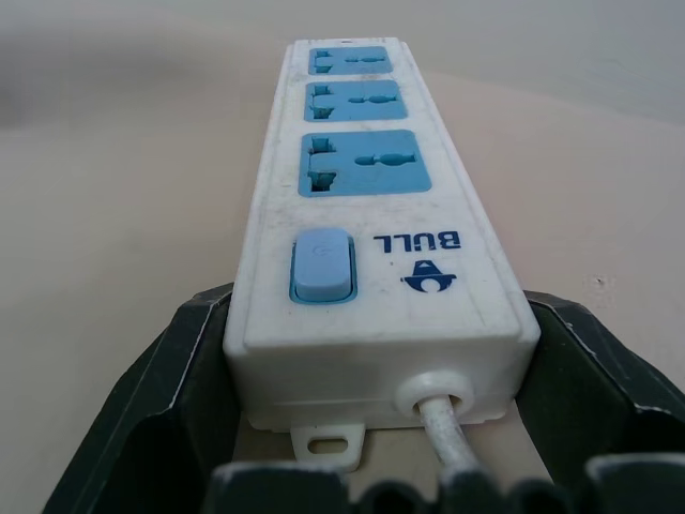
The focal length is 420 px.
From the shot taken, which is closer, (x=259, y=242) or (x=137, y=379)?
(x=137, y=379)

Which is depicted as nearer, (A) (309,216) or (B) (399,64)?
(A) (309,216)

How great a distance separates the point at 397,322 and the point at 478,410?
30mm

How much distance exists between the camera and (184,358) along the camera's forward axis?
0.211 feet

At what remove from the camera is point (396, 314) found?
74 mm

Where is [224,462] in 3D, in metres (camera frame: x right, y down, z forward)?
(-0.019, 0.034, 0.070)

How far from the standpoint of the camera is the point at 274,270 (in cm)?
8.2

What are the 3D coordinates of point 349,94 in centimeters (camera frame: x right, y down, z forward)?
(0.4, -5.5, 14.3)

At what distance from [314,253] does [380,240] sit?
1.5 cm

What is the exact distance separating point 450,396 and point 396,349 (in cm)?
1.8

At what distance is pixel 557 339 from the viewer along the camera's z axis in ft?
0.230

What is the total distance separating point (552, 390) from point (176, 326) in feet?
0.212

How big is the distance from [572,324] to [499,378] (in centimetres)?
1.6

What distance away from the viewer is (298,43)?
0.616 ft

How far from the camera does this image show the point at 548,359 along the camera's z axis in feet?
0.236

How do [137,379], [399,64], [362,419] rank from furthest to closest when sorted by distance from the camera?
[399,64] > [362,419] > [137,379]

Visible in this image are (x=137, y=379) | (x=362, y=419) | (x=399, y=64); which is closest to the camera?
(x=137, y=379)

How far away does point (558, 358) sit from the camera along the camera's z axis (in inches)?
2.74

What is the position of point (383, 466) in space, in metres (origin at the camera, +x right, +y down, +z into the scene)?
(0.010, 0.047, 0.094)

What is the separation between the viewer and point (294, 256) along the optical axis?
8.0 centimetres

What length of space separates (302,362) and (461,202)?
0.052 meters

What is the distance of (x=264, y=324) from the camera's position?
72mm
